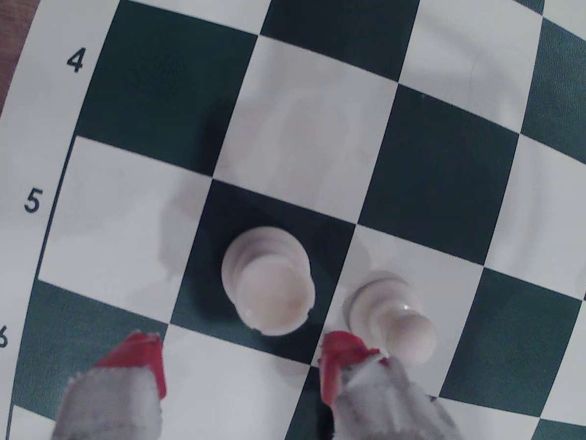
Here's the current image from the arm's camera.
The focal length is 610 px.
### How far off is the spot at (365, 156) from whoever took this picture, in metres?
0.149

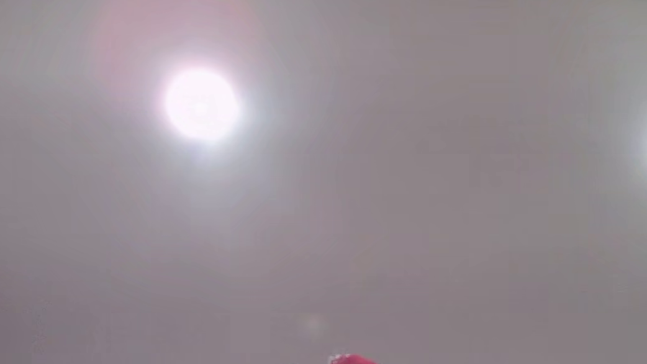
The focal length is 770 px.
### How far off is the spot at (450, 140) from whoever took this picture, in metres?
0.541

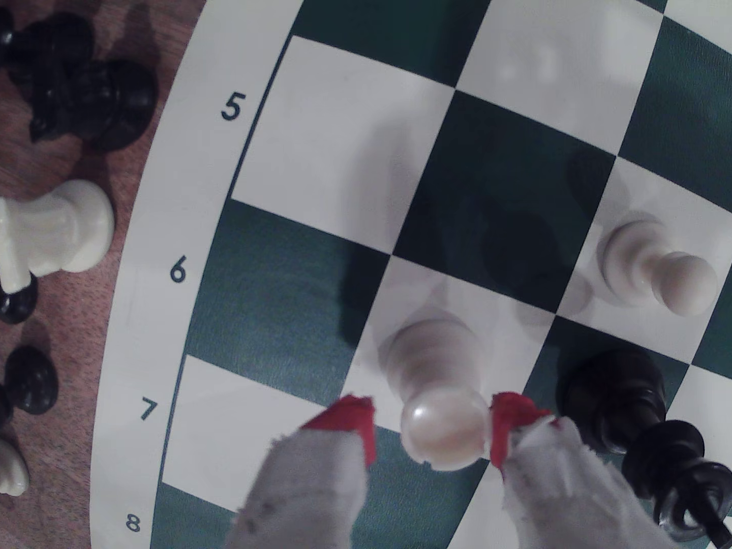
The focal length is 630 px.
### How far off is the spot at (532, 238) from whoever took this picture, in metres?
0.127

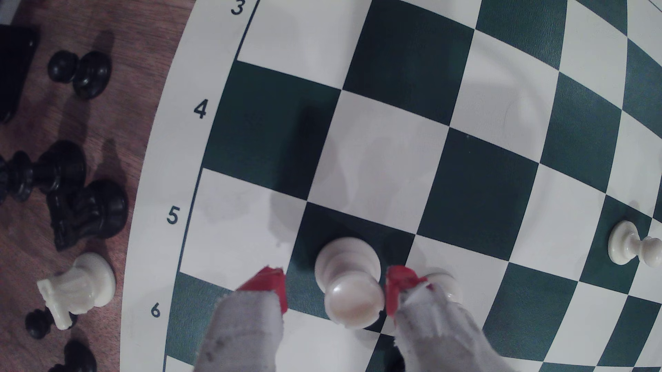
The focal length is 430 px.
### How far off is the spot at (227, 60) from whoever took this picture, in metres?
0.130

